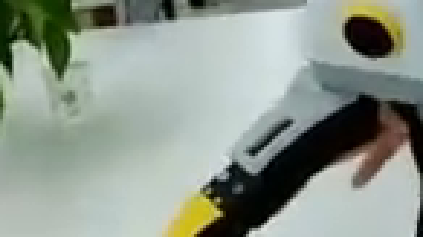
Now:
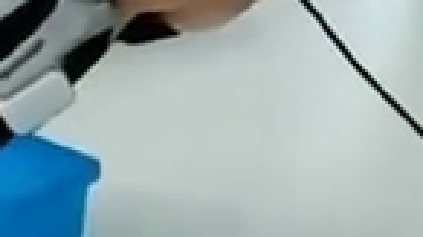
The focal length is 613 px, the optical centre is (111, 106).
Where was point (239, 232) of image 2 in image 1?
out of view
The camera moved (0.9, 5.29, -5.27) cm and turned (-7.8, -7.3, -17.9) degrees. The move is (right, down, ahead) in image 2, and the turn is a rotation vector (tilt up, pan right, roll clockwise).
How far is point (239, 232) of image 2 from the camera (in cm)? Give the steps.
Same point in image 1: out of view, so can't triangulate
Estimated depth ≈ 36.5 cm
